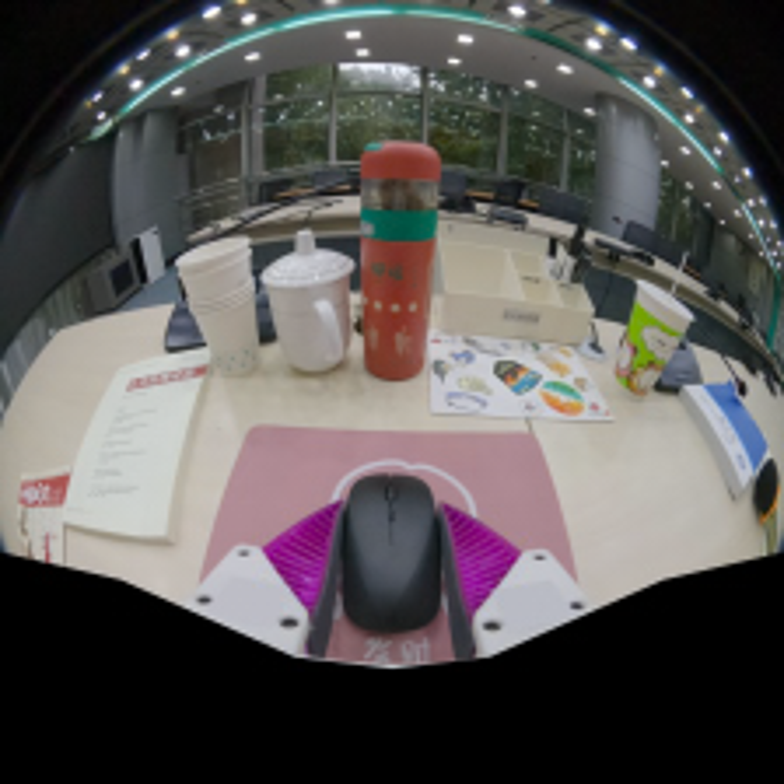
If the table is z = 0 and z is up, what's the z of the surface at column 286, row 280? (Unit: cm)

Relative to the table, the height of the surface at column 286, row 280 is 10.9 cm.

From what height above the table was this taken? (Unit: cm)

The lens's height over the table is 20.0 cm.

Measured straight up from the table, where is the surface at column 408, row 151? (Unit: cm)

Measured up from the table, the surface at column 408, row 151 is at 21.7 cm.

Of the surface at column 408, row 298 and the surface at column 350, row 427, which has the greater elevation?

The one that's higher is the surface at column 408, row 298.

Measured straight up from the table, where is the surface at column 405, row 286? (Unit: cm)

The surface at column 405, row 286 is 10.2 cm above the table.

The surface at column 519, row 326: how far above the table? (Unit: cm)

The surface at column 519, row 326 is 2.0 cm above the table.

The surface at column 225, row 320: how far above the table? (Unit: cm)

Measured up from the table, the surface at column 225, row 320 is at 7.4 cm.

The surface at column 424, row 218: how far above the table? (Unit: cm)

Relative to the table, the height of the surface at column 424, row 218 is 15.9 cm.

